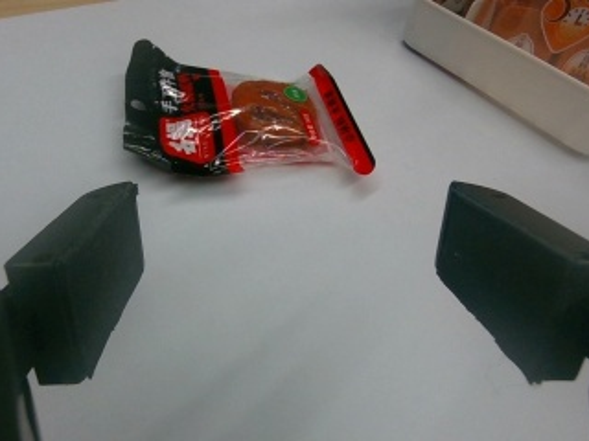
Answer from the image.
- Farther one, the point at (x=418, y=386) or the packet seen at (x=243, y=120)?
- The packet seen at (x=243, y=120)
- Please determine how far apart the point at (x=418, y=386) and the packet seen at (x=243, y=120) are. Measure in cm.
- 18 cm
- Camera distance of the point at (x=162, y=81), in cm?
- 26 cm
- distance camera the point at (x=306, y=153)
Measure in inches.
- 10 in
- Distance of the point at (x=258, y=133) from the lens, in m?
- 0.25 m
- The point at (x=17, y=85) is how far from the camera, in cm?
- 25 cm
